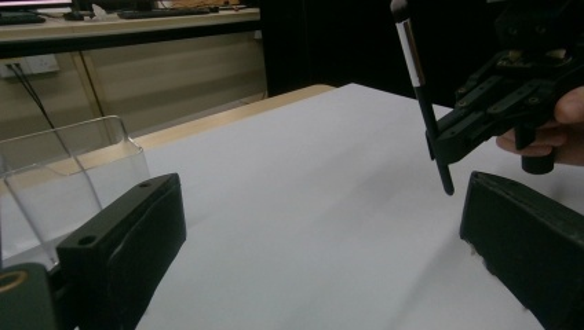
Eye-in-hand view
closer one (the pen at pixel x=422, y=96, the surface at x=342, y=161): pen at pixel x=422, y=96
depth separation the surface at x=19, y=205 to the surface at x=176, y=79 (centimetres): 138.2
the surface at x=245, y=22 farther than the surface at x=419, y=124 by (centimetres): 78.7
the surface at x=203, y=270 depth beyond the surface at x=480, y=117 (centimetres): 4.2
